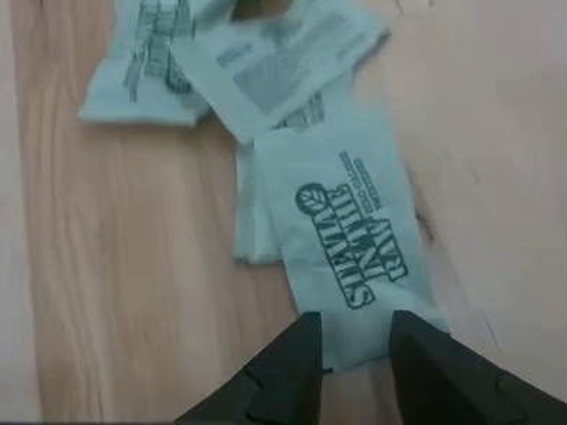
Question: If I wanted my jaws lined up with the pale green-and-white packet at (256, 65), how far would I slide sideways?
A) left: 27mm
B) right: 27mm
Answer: A

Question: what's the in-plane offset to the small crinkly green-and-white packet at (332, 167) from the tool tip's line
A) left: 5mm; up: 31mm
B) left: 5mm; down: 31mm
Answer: A

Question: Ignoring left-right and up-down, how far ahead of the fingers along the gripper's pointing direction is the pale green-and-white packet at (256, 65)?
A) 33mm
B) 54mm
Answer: B

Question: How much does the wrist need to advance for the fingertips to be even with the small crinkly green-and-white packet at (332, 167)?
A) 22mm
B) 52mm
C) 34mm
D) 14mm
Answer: C

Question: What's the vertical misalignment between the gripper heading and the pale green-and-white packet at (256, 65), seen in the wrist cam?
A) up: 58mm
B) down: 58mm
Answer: A

